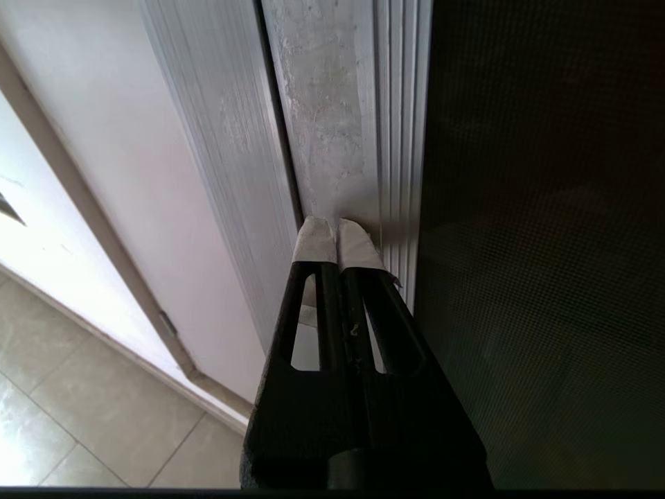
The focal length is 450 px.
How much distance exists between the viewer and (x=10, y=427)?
143.0 centimetres

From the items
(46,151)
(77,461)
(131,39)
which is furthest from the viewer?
(77,461)

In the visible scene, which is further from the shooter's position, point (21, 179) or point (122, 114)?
point (21, 179)

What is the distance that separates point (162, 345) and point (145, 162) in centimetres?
72.4

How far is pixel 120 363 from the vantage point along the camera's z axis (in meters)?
1.535

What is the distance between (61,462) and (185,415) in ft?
1.357

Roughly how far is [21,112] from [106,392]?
1.129 m

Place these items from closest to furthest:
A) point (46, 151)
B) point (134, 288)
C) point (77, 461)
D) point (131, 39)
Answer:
point (131, 39) → point (46, 151) → point (134, 288) → point (77, 461)

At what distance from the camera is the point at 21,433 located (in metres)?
1.414

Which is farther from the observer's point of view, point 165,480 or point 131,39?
point 165,480

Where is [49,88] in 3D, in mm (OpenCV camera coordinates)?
(-388, -221, 584)

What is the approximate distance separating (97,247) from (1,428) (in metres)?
1.068

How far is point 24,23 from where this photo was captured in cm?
50.2

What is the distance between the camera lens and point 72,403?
1460mm

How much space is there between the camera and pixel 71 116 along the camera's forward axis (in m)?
0.609

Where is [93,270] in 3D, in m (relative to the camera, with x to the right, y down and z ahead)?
(-0.560, 0.050, 1.011)

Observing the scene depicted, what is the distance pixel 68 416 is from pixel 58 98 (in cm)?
124.6

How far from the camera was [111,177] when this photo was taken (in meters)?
0.683

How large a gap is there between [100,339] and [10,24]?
1.336 meters

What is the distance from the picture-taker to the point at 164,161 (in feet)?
1.836

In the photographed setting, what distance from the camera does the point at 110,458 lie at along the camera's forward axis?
131.9 centimetres

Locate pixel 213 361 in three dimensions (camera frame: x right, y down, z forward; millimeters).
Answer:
(-307, 289, 1137)

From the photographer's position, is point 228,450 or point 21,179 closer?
point 21,179
